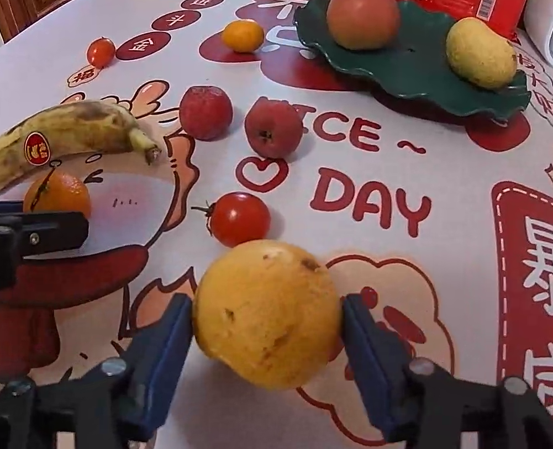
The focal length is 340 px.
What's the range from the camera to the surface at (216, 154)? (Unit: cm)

20.0 cm

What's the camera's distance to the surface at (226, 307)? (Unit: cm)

10.0 cm

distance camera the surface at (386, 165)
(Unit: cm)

20.0 cm

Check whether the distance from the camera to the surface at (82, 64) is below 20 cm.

no

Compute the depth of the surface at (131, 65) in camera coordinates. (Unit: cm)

26.3 cm

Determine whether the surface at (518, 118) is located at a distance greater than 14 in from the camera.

no

